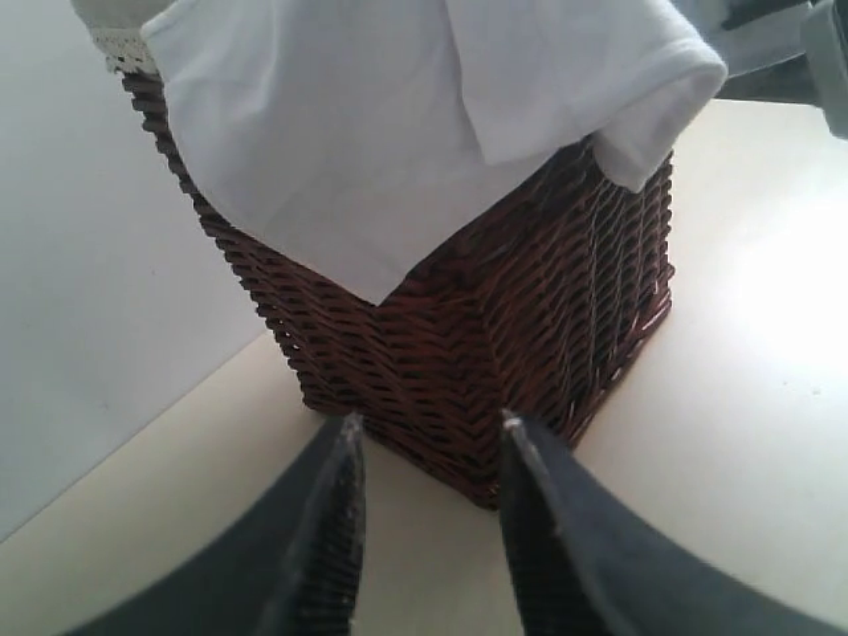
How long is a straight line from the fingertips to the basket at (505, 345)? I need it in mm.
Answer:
about 246 mm
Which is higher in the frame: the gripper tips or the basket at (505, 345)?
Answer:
the basket at (505, 345)
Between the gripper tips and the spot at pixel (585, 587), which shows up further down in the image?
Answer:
the spot at pixel (585, 587)
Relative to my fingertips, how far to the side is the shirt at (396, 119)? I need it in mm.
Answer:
left: 11 mm
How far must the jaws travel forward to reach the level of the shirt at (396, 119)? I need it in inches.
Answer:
about 5.6 in
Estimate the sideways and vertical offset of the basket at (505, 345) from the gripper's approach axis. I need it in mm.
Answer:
right: 45 mm, down: 84 mm
